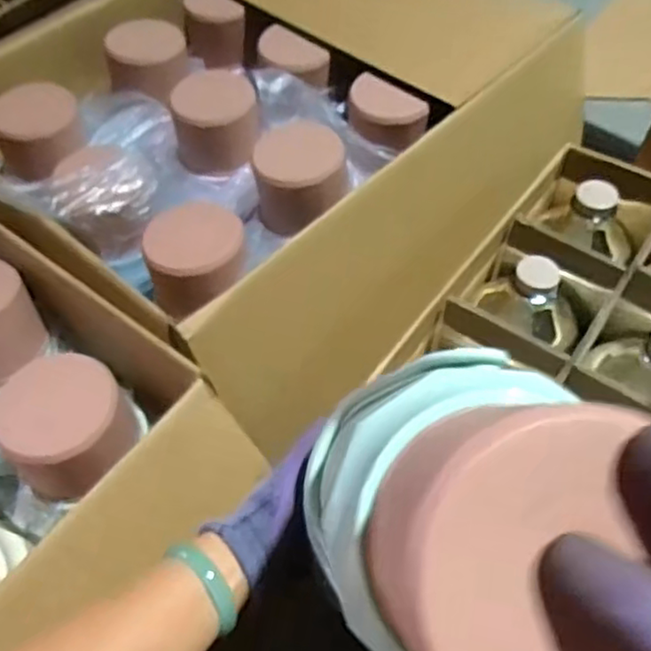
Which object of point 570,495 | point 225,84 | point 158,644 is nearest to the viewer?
point 570,495

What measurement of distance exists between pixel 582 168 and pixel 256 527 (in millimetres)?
622

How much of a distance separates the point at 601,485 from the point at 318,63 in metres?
0.790

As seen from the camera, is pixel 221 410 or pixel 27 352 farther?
pixel 27 352

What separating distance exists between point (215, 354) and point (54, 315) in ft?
0.648

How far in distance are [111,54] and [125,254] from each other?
30.7 centimetres

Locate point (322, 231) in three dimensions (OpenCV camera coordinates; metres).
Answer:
(-0.003, -0.097, 0.686)

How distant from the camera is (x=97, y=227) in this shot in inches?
27.91

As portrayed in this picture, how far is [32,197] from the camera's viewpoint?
683mm

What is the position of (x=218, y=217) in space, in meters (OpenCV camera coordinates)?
(-0.109, -0.110, 0.684)

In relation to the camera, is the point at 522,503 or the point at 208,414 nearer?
the point at 522,503

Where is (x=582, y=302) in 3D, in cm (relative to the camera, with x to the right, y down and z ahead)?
(30.0, -2.6, 77.9)

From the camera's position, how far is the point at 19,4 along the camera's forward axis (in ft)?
3.323

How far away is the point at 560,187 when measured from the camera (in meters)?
0.866

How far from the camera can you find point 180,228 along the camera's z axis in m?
0.680

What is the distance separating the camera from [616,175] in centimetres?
83.0

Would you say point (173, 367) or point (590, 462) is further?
point (173, 367)

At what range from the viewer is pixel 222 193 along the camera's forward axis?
83.2cm

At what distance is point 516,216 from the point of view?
76.3 centimetres

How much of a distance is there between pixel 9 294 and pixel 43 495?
20.5 cm

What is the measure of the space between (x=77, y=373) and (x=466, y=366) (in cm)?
37.5

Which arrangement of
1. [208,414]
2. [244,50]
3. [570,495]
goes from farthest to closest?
[244,50] → [208,414] → [570,495]

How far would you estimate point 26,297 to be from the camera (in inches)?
26.65
